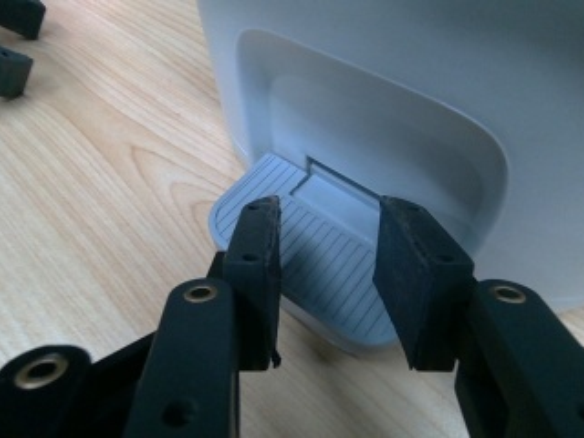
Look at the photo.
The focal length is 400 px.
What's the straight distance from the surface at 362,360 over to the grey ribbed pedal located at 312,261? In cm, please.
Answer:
The distance of the surface at 362,360 from the grey ribbed pedal located at 312,261 is about 3.9 centimeters.
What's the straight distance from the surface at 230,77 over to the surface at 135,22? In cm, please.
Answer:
The distance of the surface at 230,77 from the surface at 135,22 is about 16.0 centimeters.
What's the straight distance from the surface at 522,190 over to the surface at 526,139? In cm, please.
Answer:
The distance of the surface at 522,190 from the surface at 526,139 is about 1.4 centimeters.
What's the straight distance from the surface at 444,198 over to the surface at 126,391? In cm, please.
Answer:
The distance of the surface at 444,198 from the surface at 126,391 is about 7.5 centimeters.
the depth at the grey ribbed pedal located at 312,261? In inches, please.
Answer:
The camera is separated from the grey ribbed pedal located at 312,261 by 4.2 inches.
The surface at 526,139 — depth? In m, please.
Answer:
From the viewpoint of this photo, the surface at 526,139 is 0.080 meters away.
